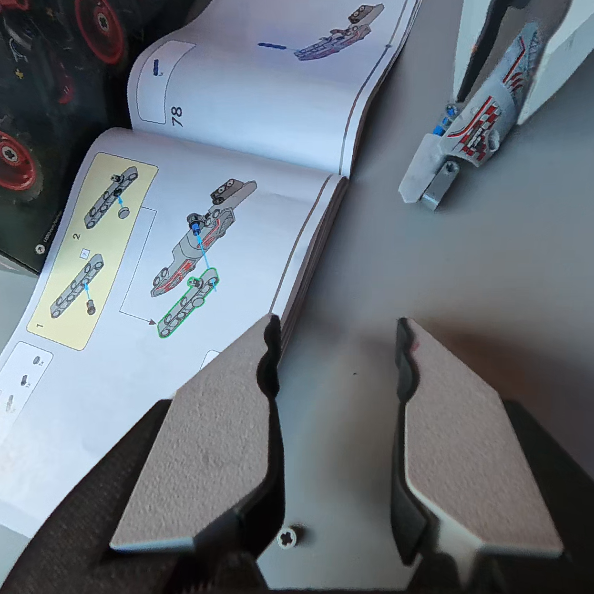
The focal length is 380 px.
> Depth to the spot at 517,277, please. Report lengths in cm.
approx. 16.2 centimeters
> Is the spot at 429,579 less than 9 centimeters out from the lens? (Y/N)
Y
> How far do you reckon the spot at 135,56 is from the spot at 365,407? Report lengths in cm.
approx. 22.8 centimeters
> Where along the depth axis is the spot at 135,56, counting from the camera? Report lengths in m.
approx. 0.247 meters
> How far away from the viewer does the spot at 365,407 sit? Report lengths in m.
approx. 0.152 meters
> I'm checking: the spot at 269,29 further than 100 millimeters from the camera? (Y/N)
Y
